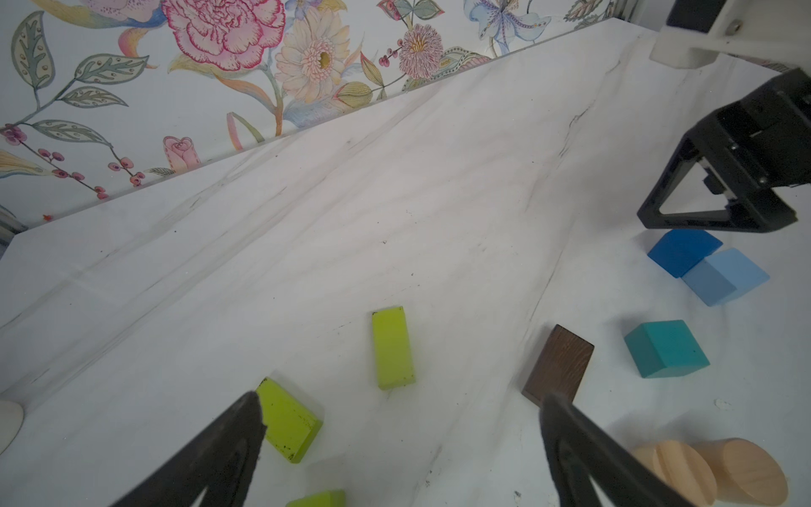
**Question:** Would the light blue block at pixel (725, 275) be left of centre in a horizontally flipped copy of this image?
**Answer:** Yes.

**Question:** A horizontal scan of the image sees the dark blue block at pixel (682, 247) before the yellow-green block at pixel (393, 347). At which edge, left or right, does the scan finish?
**Answer:** Left.

**Question:** To come at the dark blue block at pixel (682, 247) from its side facing the gripper, should you approach it from its right or left, in the camera's view?
**Answer:** Left.

**Question:** Suppose the image is cut down the middle and the two halves trade places. Would the teal block at pixel (663, 345) then sit in the right-hand half?
**Answer:** No.

**Question:** If the image were mirrored left to right before planning, on which side, left or right, would the light blue block at pixel (725, 275) appear?
**Answer:** Left.

**Question:** Turn this picture through a half turn: is the teal block at pixel (663, 345) then on the right or left of it?
**Answer:** Left.

